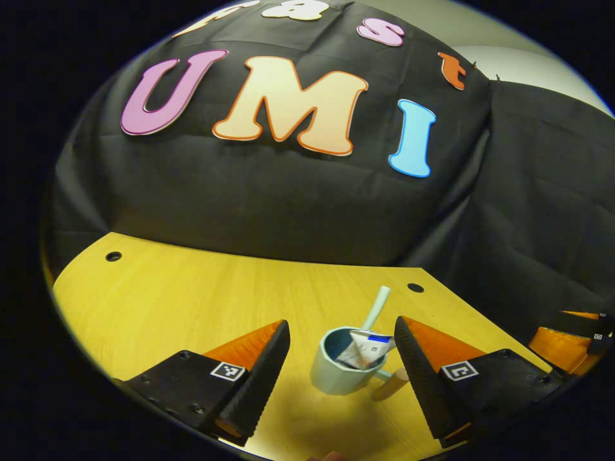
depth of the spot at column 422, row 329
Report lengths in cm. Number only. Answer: 10.6
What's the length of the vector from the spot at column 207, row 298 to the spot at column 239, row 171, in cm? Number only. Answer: 34.6
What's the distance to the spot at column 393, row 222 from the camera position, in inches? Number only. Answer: 24.6
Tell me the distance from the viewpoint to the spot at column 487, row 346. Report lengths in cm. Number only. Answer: 22.7
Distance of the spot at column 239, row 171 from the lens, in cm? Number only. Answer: 49.0
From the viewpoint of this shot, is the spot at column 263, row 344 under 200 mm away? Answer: Yep
